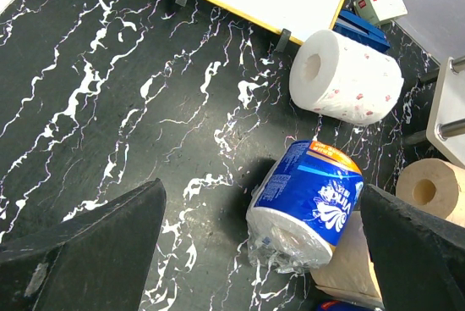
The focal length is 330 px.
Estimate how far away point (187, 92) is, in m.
0.400
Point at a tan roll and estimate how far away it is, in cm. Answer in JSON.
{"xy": [444, 191], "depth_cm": 47.9}
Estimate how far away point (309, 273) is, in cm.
43.3
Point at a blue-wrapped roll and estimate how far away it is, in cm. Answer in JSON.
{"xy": [309, 204], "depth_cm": 33.5}
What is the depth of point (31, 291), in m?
0.066
